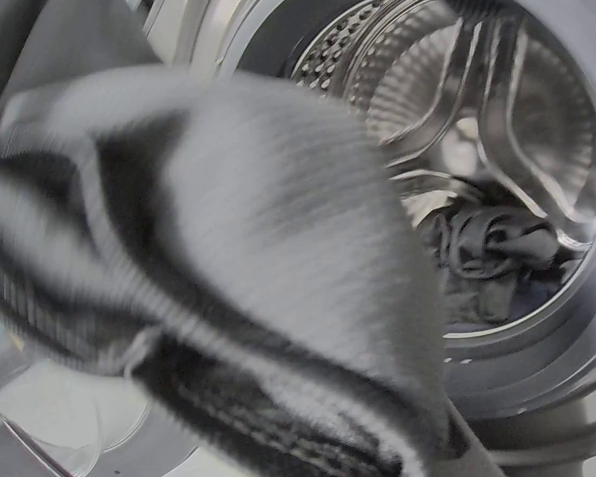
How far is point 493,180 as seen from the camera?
1.049ft

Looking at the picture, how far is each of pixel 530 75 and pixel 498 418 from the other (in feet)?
1.356

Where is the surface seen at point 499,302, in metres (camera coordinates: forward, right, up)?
(0.236, 0.203, -0.074)

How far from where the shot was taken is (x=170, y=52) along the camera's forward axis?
0.263 meters

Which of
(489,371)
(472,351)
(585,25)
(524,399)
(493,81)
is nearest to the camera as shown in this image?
(585,25)

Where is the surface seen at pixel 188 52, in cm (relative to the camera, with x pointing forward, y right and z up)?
(23.9, -11.8, 17.4)

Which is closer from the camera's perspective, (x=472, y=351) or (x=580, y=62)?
(x=580, y=62)

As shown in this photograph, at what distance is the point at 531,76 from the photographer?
24.7 centimetres

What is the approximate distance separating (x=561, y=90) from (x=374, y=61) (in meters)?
0.301

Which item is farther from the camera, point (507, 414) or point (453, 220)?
point (453, 220)

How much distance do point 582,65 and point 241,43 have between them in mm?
205

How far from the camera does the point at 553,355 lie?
0.122 meters

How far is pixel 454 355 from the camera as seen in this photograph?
0.219m

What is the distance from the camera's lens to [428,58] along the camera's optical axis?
13.01 inches

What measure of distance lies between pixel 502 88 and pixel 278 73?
1.002ft

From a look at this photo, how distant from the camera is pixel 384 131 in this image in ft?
1.405

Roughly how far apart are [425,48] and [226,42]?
1.007ft

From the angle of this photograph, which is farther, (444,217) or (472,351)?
(444,217)

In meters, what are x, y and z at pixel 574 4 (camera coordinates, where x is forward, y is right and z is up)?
(0.047, 0.098, 0.090)

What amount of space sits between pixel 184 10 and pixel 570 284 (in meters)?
0.417

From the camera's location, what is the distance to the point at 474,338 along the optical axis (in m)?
0.214

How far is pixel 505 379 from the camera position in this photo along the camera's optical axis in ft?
0.501

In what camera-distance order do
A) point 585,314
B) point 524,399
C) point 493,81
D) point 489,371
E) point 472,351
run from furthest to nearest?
point 493,81 → point 472,351 → point 489,371 → point 524,399 → point 585,314
